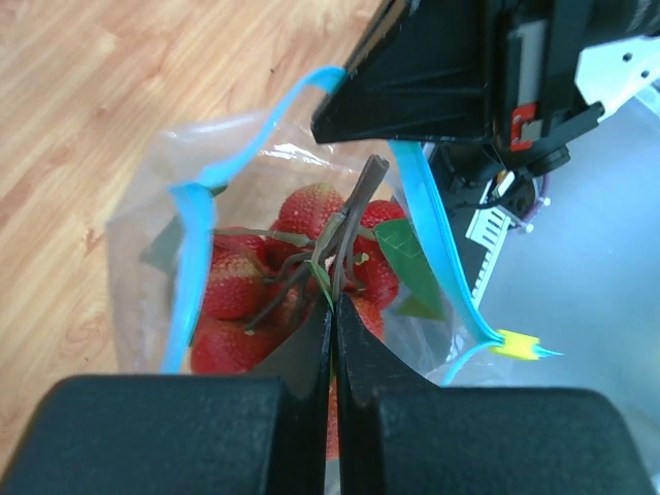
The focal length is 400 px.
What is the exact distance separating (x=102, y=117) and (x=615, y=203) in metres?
0.581

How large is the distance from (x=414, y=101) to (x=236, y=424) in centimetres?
15.7

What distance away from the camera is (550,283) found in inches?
17.83

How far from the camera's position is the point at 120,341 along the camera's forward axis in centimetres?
31.4

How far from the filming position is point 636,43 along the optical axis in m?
0.286

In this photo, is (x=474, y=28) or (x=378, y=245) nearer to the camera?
(x=474, y=28)

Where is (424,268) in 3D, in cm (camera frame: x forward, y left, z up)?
(16.8, -3.6, -0.8)

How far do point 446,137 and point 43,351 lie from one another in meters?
0.319

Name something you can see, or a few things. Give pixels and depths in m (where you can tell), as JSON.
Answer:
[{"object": "light-blue zip strip", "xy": [192, 235]}, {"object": "green leaf", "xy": [408, 260], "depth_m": 0.168}]

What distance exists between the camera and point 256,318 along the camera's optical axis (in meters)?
0.169

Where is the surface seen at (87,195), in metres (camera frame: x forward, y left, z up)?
(0.324, 0.203, 0.045)

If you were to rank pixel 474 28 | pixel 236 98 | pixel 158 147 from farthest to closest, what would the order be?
1. pixel 236 98
2. pixel 158 147
3. pixel 474 28

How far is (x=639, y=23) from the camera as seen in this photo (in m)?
0.125

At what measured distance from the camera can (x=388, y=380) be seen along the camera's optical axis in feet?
0.109

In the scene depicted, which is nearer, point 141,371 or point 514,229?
point 141,371

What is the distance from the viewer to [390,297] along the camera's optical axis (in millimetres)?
175

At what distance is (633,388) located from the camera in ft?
1.526

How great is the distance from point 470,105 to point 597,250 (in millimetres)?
422
